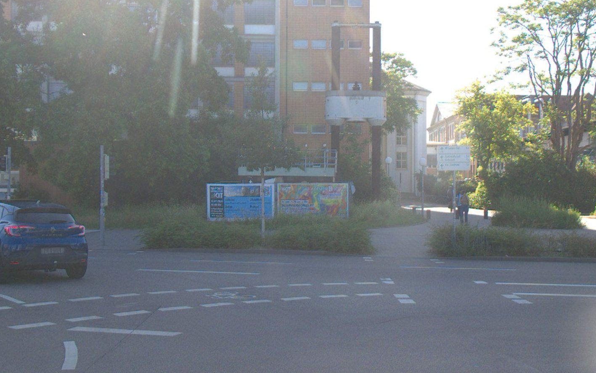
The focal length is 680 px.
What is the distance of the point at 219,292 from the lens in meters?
12.2

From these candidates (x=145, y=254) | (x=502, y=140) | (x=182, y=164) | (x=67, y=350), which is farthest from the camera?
(x=502, y=140)

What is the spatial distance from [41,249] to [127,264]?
4.96 metres

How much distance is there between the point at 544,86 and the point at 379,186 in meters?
23.4

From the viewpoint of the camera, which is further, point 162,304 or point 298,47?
point 298,47

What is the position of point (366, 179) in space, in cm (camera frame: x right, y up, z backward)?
(438, 38, -4302)

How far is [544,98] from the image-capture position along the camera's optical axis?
53.0m

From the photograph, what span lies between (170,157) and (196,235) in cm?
1256

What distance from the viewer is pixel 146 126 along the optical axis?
34.1m

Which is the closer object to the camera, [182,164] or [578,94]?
[182,164]

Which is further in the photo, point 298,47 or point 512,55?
point 298,47

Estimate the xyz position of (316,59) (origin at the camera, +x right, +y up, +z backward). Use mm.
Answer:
(1622, 10834, -60863)

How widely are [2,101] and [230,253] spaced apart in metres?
15.2

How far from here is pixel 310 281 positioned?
13.9 meters

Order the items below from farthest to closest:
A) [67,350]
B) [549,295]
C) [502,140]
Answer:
[502,140] → [549,295] → [67,350]

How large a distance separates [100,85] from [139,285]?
1037 inches

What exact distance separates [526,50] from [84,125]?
35127 millimetres

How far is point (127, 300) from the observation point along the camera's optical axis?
11.3m

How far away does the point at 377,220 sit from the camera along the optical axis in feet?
106

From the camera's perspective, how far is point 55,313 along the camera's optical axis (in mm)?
10094

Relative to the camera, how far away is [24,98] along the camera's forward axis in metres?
32.4

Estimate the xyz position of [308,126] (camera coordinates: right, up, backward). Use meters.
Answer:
(0.90, 5.06, -60.91)

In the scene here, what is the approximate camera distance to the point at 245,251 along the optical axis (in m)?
22.4
